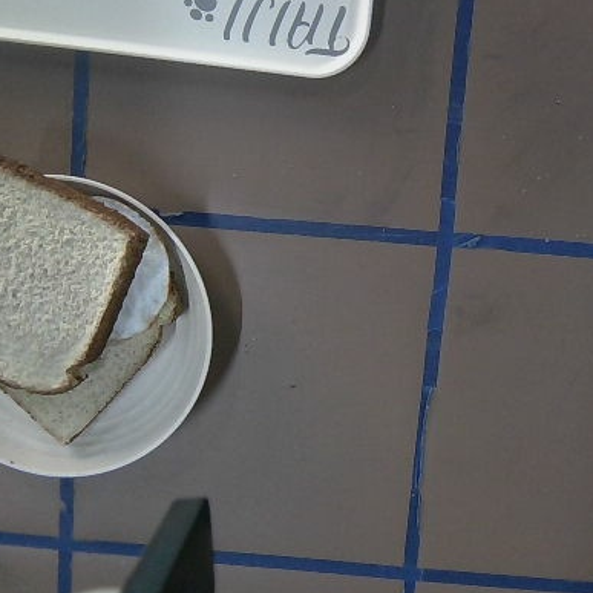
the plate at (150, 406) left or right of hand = left
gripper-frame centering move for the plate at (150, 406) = left by 163 mm, then down by 83 mm
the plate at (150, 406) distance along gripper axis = 319 mm
